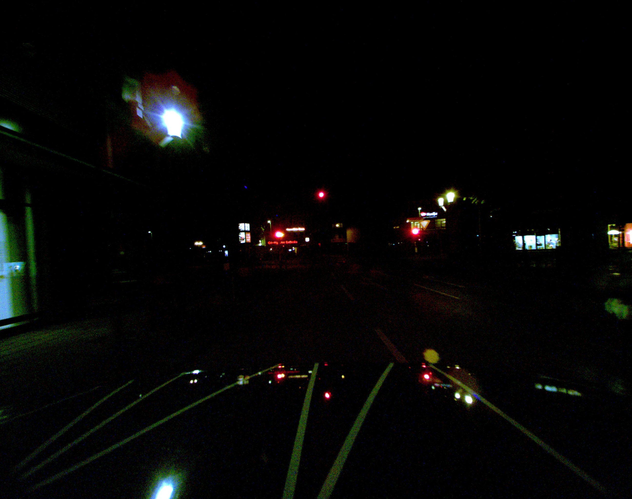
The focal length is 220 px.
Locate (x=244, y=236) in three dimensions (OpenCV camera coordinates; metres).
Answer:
(-8.55, -1.78, 26.23)

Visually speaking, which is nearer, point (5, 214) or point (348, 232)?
point (5, 214)

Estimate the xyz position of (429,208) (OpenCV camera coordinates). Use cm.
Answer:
(2066, -790, 4066)

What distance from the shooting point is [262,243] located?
52.4 meters

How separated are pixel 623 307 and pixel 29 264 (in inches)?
533

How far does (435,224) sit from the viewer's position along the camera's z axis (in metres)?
40.4

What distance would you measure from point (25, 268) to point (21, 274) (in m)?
0.15

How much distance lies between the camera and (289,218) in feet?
177

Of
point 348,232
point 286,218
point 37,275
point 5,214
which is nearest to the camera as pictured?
point 5,214

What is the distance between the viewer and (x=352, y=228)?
5953 centimetres

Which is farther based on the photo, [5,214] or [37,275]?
[37,275]

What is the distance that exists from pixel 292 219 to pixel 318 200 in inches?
1429

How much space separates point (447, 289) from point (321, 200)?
12456mm

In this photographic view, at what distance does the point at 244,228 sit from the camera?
86.1 ft

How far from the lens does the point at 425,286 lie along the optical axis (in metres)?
9.55

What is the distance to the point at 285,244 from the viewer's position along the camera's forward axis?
53438 mm

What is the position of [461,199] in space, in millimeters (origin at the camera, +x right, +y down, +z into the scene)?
(25254, -9271, 38928)

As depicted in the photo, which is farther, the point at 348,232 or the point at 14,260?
the point at 348,232

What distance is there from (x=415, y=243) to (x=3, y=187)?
170 feet

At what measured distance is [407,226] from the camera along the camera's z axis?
41.8 m

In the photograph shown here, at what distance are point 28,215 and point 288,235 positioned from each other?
161 feet

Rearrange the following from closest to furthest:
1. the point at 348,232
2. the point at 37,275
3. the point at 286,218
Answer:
the point at 37,275 < the point at 286,218 < the point at 348,232

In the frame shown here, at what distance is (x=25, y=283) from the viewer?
477 centimetres
